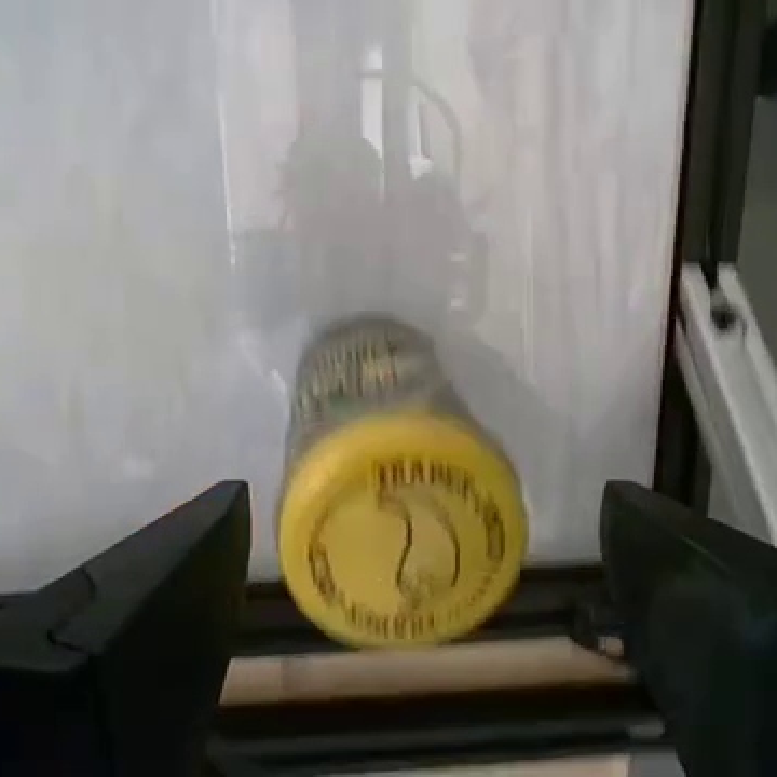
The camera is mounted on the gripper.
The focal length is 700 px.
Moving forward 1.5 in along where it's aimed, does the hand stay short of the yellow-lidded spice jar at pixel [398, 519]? nope
